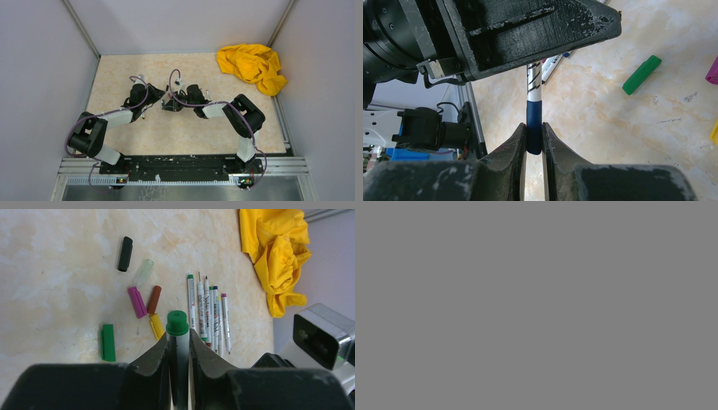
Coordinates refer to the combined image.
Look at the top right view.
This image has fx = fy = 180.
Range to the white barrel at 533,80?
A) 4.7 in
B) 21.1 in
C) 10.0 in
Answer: A
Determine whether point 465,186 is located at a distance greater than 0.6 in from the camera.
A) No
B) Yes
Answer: B
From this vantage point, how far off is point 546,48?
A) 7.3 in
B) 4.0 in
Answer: B
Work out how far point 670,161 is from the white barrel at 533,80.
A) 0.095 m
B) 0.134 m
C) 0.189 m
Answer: B
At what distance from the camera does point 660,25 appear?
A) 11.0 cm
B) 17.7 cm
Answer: B
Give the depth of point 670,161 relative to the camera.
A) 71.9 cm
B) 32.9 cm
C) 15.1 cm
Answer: C
